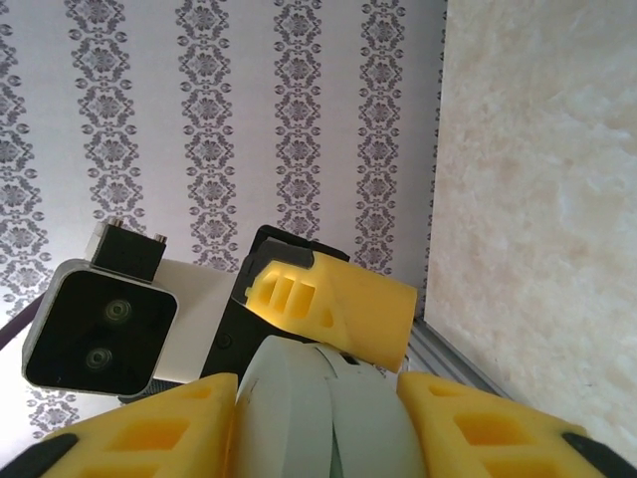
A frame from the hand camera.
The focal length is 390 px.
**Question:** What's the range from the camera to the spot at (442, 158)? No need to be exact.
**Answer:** about 582 mm

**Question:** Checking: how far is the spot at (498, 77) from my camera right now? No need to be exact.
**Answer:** about 451 mm

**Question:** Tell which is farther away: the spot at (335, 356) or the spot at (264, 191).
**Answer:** the spot at (264, 191)

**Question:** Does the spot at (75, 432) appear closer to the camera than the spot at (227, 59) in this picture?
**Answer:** yep

